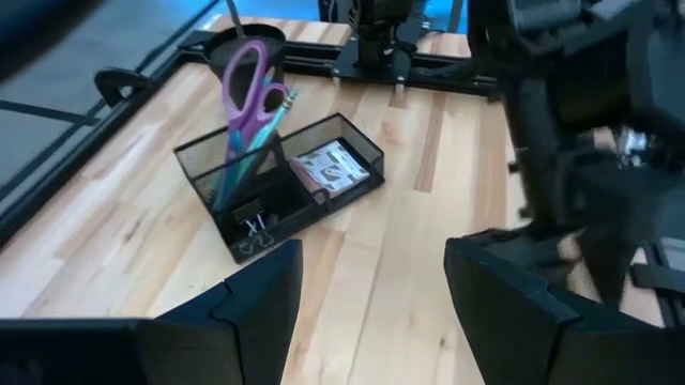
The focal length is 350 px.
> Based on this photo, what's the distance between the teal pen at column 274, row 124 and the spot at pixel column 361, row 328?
22.3 cm
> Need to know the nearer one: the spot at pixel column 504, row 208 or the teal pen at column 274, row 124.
the teal pen at column 274, row 124
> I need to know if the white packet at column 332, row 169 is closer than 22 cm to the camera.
no
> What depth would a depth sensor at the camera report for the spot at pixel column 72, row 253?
40.7 cm
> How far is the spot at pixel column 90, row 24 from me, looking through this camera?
265.0 cm
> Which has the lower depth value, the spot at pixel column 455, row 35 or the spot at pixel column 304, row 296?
the spot at pixel column 304, row 296
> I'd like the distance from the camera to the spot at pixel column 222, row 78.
47.6 cm
